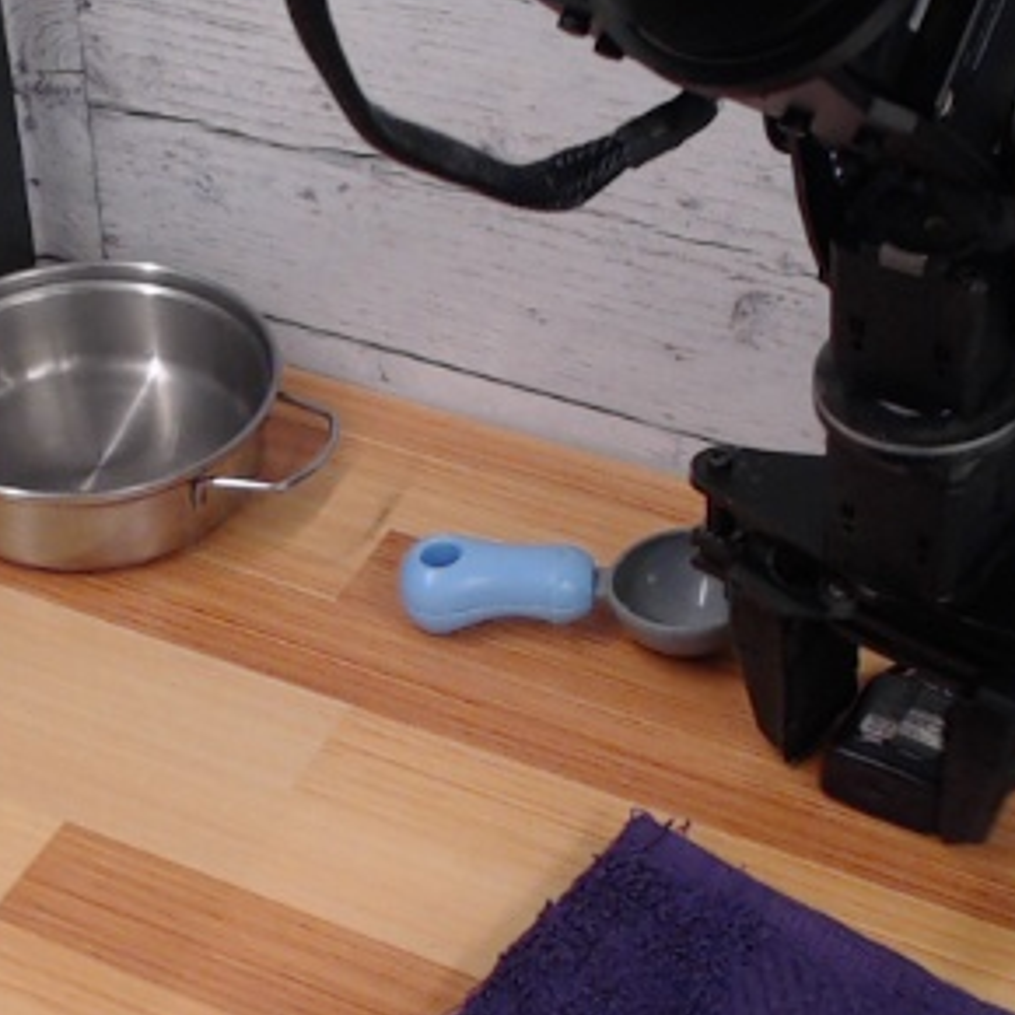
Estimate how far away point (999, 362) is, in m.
0.369
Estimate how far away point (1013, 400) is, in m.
0.374
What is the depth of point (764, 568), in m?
0.439
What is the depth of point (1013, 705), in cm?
40.6
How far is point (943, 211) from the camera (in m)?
0.358
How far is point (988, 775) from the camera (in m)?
0.421
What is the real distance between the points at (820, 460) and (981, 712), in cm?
6.4
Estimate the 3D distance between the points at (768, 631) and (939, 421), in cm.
7.8
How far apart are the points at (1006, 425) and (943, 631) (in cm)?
6.4
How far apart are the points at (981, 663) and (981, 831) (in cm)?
3.9
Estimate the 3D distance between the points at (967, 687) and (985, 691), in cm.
0.6
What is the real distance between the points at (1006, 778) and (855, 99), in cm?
16.8
